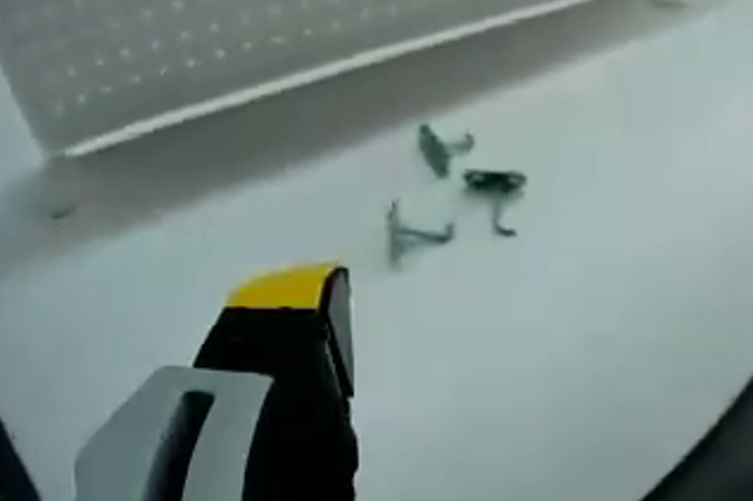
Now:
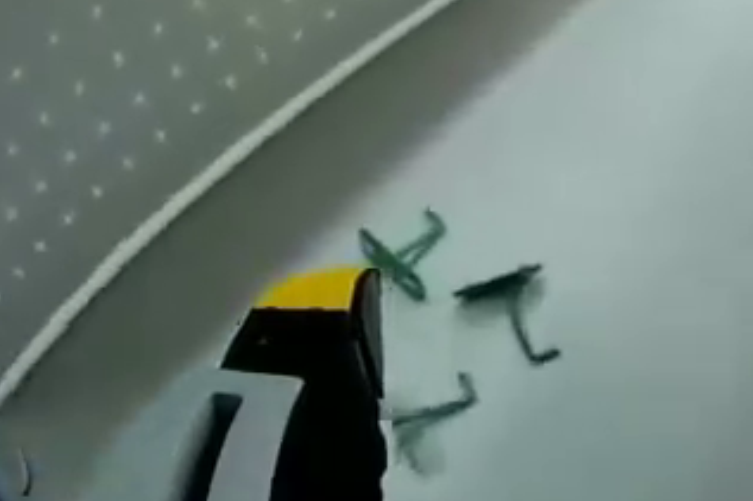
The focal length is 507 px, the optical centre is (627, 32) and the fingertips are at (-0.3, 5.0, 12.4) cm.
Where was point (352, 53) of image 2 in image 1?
[429, 34]
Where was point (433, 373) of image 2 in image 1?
[431, 215]
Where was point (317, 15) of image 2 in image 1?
[410, 0]
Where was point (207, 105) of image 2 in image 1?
[315, 33]
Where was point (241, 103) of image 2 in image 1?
[338, 40]
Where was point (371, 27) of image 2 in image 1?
[448, 21]
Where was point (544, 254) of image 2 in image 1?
[532, 172]
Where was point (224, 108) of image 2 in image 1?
[326, 38]
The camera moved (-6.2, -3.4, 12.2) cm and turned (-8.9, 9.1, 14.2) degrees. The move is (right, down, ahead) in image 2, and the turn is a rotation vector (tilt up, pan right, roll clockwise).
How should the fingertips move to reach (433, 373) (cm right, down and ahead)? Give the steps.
In image 1: (431, 215)
Lens distortion: too large to triangulate
Depth by eye ≈ 16.7 cm
Right of the camera ≈ -8.2 cm
Down from the camera ≈ 14.5 cm
From the fingertips = (right, down, depth) - fingertips = (-8.2, 14.5, 16.7) - (-0.3, 5.0, 12.4) = (-7.9, 9.5, 4.3) cm
Between the fingers? no
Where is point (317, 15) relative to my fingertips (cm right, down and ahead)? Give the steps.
In image 1: (410, 0)
Lens distortion: too large to triangulate
Depth by eye ≈ 25.7 cm
Right of the camera ≈ -18.2 cm
Down from the camera ≈ -1.0 cm
From the fingertips = (right, down, depth) - fingertips = (-18.2, -1.0, 25.7) - (-0.3, 5.0, 12.4) = (-17.9, -6.0, 13.3) cm
Between the fingers? no
